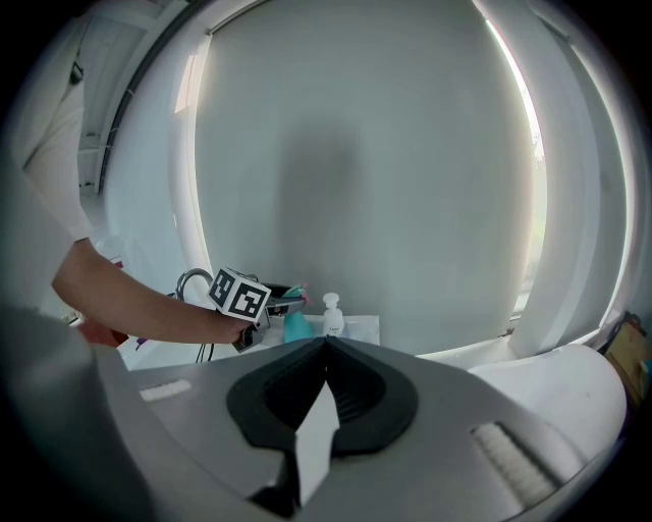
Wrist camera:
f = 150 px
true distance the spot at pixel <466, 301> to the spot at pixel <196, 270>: 101 cm
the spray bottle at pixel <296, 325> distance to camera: 37 cm
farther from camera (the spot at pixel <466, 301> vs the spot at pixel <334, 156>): the spot at pixel <466, 301>
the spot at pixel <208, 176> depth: 54 cm
